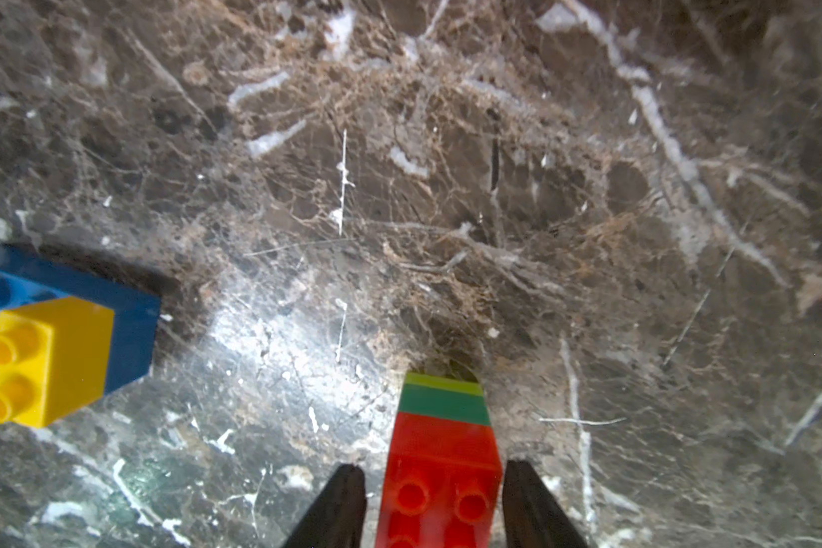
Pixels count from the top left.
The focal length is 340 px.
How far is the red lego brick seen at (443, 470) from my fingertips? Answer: The gap is 0.6 cm.
